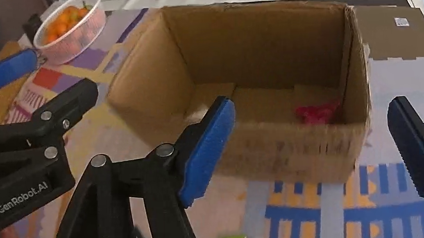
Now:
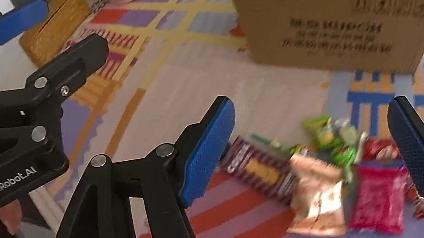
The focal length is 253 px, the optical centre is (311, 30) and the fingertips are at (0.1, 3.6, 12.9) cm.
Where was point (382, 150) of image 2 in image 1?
out of view
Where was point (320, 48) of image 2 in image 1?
[235, 160]
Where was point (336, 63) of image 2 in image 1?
[252, 174]
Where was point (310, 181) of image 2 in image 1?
out of view
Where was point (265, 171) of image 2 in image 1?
out of view
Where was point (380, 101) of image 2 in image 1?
[303, 218]
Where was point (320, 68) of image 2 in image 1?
[236, 176]
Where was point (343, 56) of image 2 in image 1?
[258, 170]
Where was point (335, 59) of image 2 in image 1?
[251, 171]
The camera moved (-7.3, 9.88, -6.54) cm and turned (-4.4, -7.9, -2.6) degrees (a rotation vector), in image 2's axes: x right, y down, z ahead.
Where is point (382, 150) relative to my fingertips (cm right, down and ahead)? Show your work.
Same point in image 1: out of view, so can't triangulate
Depth by eye ≈ 23.5 cm
Right of the camera ≈ 7.4 cm
Down from the camera ≈ 12.5 cm
From the fingertips = (right, down, depth) − fingertips = (7.4, 12.5, 23.5) − (0.1, 3.6, 12.9) = (7.3, 8.9, 10.6) cm
Would closing now pinch that exact spot? no
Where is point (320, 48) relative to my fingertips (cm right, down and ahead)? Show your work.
Same point in image 1: (235, 160)
Lens distortion: too large to triangulate
Depth by eye ≈ 31.1 cm
Right of the camera = (x − centre x) × depth / focal length = (320 − 311) × 31.1 / 253 = 1.1 cm
Down from the camera = (y − centre y) × depth / focal length = (48 − 30) × 31.1 / 253 = 2.2 cm
From the fingertips = (right, down, depth) − fingertips = (1.1, 2.2, 31.1) − (0.1, 3.6, 12.9) = (1.0, -1.4, 18.2) cm
Would closing now pinch that exact spot? no
